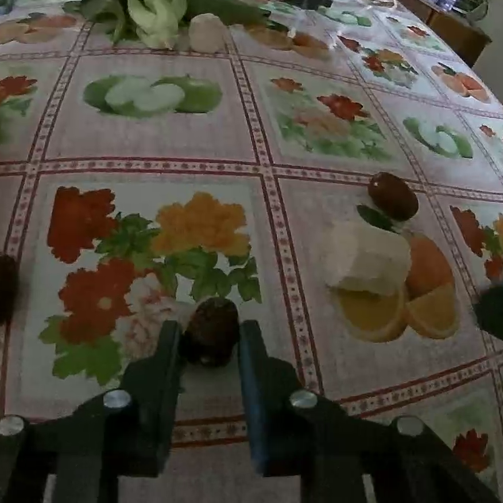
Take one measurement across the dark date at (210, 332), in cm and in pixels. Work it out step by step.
True size: about 2.5 cm
Endpoints: (204, 366), (218, 297)
Apparent size = sqrt((218 - 204)^2 + (366 - 297)^2) = 70 px
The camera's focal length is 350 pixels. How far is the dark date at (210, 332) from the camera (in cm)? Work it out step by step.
Distance = focal length * true size / apparent size = 350 * 2.5 / 70 = 12.5 cm
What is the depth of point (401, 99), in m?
0.272
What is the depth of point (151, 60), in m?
0.226
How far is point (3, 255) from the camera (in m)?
0.120
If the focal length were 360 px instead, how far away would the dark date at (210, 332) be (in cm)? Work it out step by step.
Distance = focal length * true size / apparent size = 360 * 2.5 / 70 = 12.9 cm
